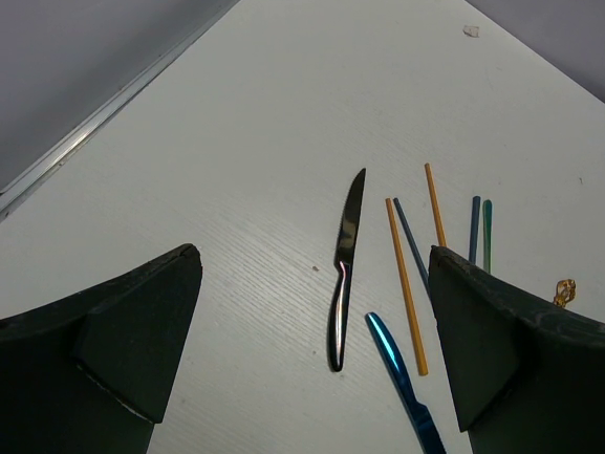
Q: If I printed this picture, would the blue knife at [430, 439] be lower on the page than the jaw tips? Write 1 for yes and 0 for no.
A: 1.
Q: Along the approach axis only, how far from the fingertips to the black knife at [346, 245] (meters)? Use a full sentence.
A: Projected onto the approach axis, the distance from the fingertips to the black knife at [346, 245] comes to 0.161m.
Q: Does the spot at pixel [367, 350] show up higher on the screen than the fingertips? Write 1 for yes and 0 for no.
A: 0.
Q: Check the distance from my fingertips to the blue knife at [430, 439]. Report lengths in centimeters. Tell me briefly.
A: The blue knife at [430, 439] sits 33.1cm from the gripper's fingertips.
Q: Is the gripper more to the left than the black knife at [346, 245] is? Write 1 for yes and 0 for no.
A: 1
